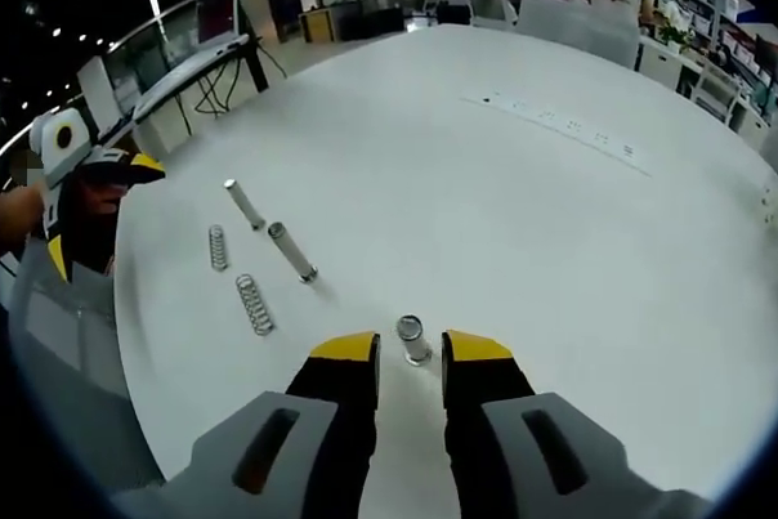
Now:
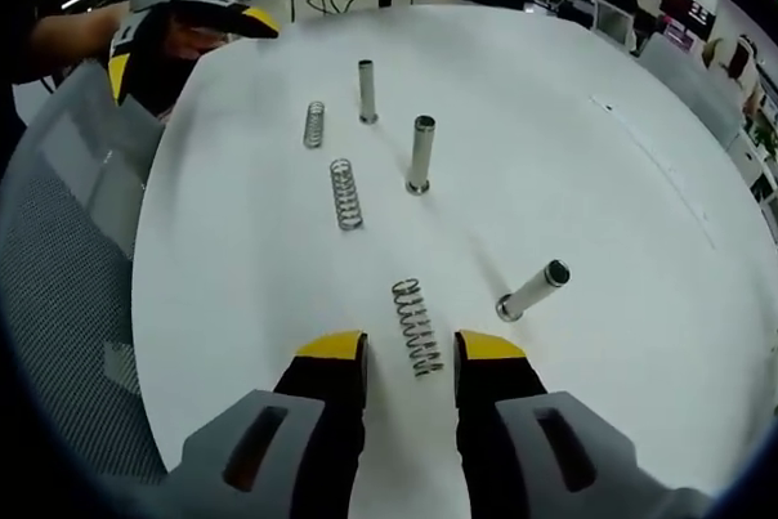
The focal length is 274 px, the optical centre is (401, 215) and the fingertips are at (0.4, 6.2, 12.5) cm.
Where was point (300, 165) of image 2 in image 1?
[216, 288]
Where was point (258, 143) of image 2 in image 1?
[183, 277]
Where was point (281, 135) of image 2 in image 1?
[197, 264]
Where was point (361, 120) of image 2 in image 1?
[253, 229]
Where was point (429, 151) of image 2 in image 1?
[295, 248]
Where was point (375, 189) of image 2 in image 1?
[277, 290]
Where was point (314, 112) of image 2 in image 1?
[215, 236]
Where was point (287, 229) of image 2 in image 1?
[224, 347]
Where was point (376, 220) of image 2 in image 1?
[284, 318]
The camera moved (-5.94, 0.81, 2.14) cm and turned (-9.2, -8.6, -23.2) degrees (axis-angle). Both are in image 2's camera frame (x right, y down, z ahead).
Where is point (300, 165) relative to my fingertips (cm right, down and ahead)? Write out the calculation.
Match in image 1: (216, 288)
Lens distortion: too large to triangulate
Depth ≈ 20.2 cm
Right of the camera ≈ -7.9 cm
Down from the camera ≈ -3.9 cm
From the fingertips = (right, down, depth) - fingertips = (-7.9, -3.9, 20.2) - (0.4, 6.2, 12.5) = (-8.3, -10.1, 7.7) cm
If I closed now, would that point be between the fingertips? no
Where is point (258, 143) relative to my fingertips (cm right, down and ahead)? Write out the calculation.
Match in image 1: (183, 277)
Lens distortion: too large to triangulate
Depth ≈ 21.8 cm
Right of the camera ≈ -13.0 cm
Down from the camera ≈ -6.5 cm
From the fingertips = (right, down, depth) - fingertips = (-13.0, -6.5, 21.8) - (0.4, 6.2, 12.5) = (-13.4, -12.7, 9.3) cm
If I closed now, would that point be between the fingertips? no
